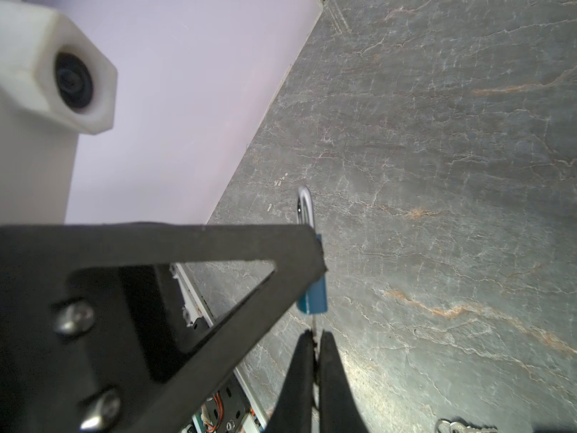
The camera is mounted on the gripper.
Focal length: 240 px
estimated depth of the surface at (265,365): 39.1 centimetres
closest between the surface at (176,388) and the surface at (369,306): the surface at (176,388)
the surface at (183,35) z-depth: 47.3 centimetres
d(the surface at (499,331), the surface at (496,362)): 2.7 centimetres
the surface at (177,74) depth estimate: 49.1 centimetres
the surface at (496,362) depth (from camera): 21.8 centimetres
